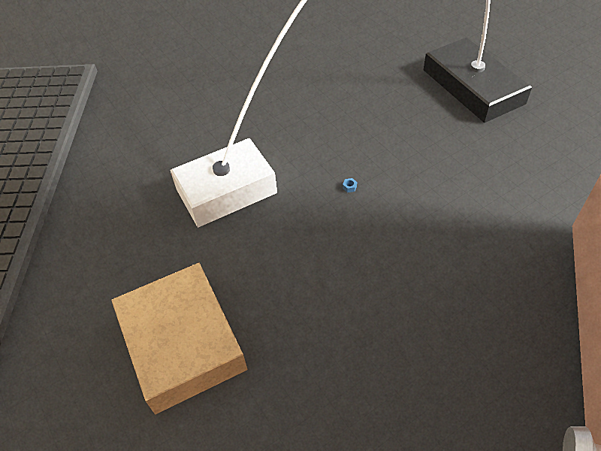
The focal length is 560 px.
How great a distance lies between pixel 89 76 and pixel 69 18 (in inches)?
6.63

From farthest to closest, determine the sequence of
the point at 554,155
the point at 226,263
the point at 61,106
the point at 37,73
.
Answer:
the point at 37,73 > the point at 61,106 > the point at 554,155 > the point at 226,263

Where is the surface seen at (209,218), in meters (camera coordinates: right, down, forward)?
(-0.088, -0.007, 0.543)

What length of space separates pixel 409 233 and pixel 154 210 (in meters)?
0.254

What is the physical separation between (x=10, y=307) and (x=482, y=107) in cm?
51.1

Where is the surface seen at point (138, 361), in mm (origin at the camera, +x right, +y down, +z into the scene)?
(-125, 105, 429)

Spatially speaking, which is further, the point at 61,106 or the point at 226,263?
the point at 61,106

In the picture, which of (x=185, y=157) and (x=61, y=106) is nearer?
(x=185, y=157)

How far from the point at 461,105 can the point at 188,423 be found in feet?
1.473

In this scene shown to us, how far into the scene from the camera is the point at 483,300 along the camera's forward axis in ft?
1.584

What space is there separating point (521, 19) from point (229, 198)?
1.578 feet

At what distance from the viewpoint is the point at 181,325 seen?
1.466ft

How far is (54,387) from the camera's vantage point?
451mm

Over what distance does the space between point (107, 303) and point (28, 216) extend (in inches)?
5.17

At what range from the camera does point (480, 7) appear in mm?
760

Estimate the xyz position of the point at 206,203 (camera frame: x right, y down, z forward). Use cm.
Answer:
(-8.9, -2.1, 52.6)

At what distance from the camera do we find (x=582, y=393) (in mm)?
429

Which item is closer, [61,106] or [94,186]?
[94,186]

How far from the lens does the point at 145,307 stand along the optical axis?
459 mm

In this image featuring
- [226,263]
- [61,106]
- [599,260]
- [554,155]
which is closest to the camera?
[599,260]

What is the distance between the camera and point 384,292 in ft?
1.615

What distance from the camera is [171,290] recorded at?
1.535ft

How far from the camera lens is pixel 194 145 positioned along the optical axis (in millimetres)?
618
